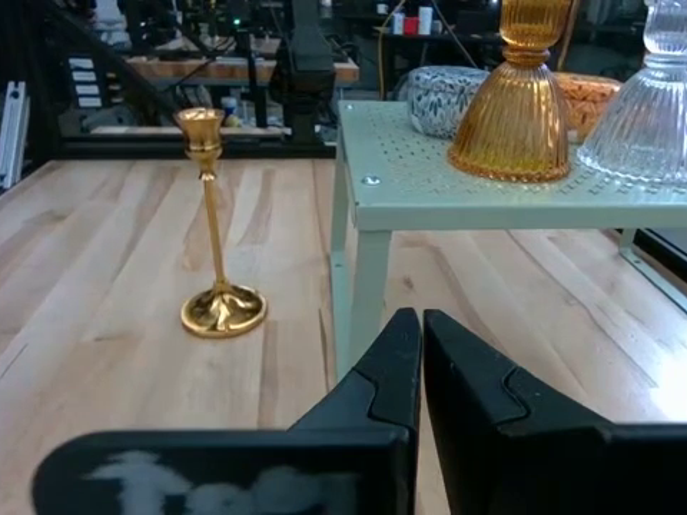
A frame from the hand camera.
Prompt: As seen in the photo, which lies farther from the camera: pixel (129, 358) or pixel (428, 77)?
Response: Pixel (129, 358).

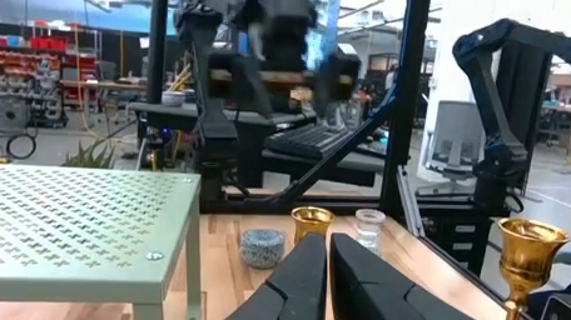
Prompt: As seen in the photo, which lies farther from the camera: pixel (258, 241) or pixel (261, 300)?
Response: Pixel (258, 241).

